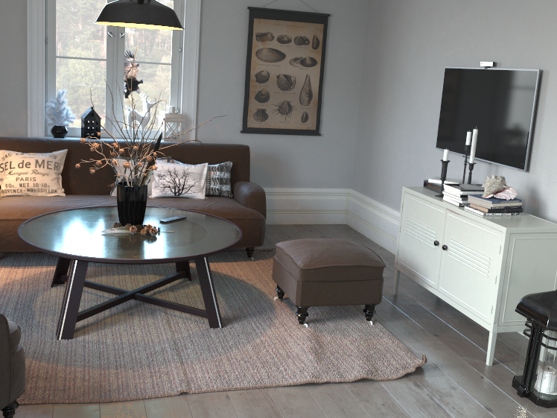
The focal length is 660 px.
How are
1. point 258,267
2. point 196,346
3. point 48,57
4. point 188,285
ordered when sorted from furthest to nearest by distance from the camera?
point 48,57 > point 258,267 > point 188,285 > point 196,346

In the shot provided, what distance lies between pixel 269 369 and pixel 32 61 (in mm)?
3607

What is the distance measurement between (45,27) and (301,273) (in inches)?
131

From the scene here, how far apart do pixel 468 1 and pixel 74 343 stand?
11.2 ft

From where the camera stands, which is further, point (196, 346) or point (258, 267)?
point (258, 267)

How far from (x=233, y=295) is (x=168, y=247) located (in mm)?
856

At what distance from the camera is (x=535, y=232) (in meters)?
3.44

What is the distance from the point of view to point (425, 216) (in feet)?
13.7

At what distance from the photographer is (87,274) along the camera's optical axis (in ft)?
14.9

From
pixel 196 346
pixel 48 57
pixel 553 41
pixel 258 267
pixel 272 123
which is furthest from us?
pixel 272 123

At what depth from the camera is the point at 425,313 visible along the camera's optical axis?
426cm

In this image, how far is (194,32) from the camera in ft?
19.1

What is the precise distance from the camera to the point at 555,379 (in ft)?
10.2

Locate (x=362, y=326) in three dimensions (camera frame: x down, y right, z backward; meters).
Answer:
(0.69, 0.49, -3.92)

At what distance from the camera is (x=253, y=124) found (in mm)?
6137

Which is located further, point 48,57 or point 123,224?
point 48,57

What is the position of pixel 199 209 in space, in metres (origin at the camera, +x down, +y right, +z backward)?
(0.00, -0.59, -4.89)

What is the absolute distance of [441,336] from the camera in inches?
154

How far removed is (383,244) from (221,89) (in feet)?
6.64

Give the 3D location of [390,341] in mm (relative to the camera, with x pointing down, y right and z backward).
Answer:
(745, 630, -3738)

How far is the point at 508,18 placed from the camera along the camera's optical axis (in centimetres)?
418

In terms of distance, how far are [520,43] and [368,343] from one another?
2.07 metres

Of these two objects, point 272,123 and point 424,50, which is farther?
point 272,123
